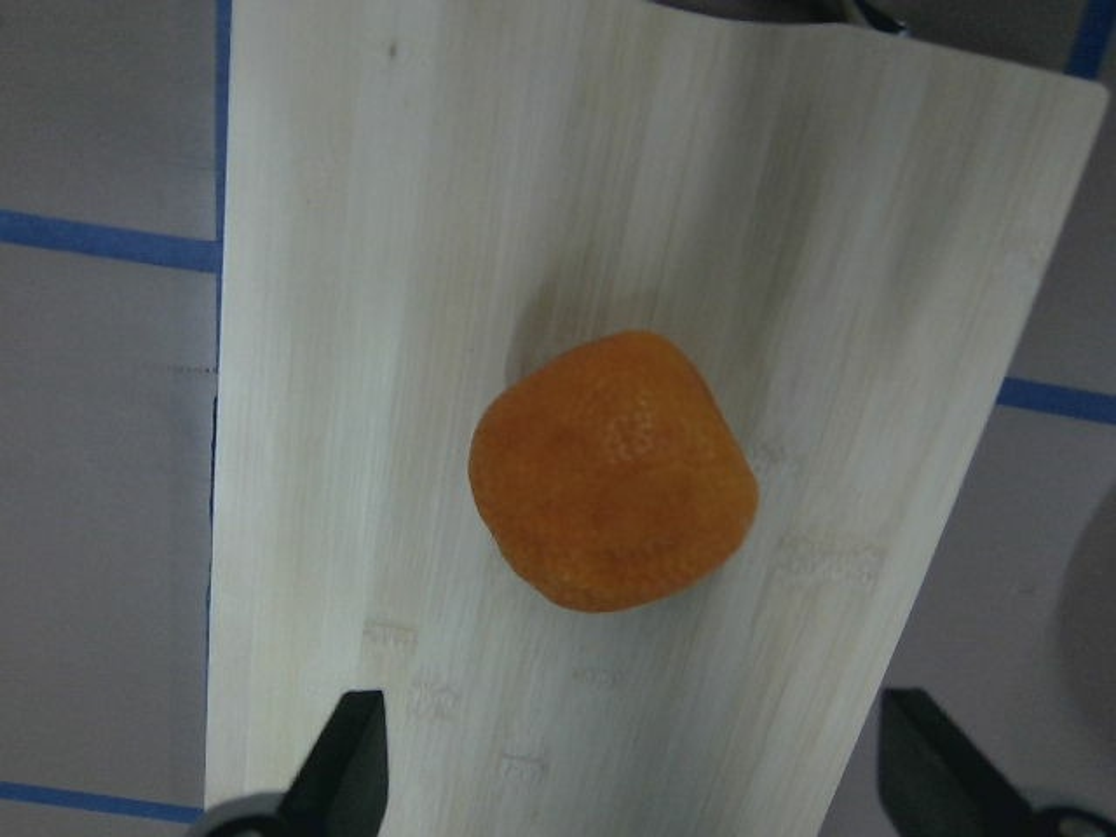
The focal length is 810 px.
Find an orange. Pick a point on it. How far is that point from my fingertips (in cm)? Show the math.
Where the fingertips would meet: at (625, 711), depth: about 16.0 cm
Orange: at (614, 483), depth: about 19.1 cm
Forward = object depth - fingertip depth = 19.1 - 16.0 = 3.1 cm
Right of the fingertips: about 0.0 cm
Down from the fingertips: about -4.3 cm
Total distance = sqrt(forward^2 + right^2 + down^2) = sqrt(3.1^2 + 0.0^2 + (-4.3)^2) = 5.3 cm
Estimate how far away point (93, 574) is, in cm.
29.0
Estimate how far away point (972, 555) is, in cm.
28.8
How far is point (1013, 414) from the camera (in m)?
0.269
